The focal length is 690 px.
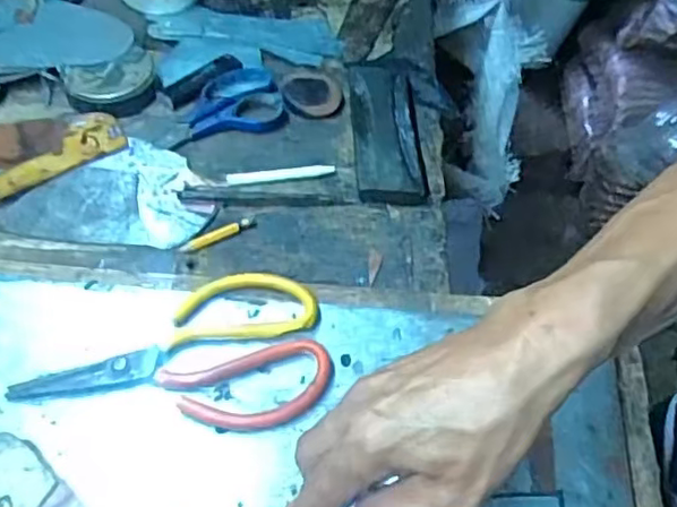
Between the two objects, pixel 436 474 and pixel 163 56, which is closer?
pixel 436 474

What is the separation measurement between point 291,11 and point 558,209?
1.12 m

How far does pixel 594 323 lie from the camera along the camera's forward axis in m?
0.29

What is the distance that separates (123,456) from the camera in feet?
1.27

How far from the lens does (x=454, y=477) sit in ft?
0.95

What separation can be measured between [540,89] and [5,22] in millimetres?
1602

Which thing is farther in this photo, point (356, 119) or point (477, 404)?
point (356, 119)

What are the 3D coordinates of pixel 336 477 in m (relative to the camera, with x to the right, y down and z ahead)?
(-0.001, 0.099, 0.307)

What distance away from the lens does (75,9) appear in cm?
63.5

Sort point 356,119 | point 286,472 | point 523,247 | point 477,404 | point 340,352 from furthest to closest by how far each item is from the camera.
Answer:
point 523,247 → point 356,119 → point 340,352 → point 286,472 → point 477,404

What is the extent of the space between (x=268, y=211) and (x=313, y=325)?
0.13 meters

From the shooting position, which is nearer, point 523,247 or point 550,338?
point 550,338

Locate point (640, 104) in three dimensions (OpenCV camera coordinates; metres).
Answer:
(0.718, -0.354, 1.643)

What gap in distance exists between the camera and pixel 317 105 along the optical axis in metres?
0.60

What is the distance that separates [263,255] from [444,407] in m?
0.24

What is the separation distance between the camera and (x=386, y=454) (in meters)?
0.29

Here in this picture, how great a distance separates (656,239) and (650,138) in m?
1.34

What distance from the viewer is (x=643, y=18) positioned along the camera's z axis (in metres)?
1.68

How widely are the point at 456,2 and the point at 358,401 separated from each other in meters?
0.77

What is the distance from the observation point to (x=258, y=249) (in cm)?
50.8

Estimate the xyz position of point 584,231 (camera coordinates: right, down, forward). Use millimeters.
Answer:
(597, -53, 1674)

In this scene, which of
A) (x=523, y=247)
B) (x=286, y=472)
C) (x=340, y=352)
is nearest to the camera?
(x=286, y=472)

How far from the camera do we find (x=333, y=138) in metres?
0.58
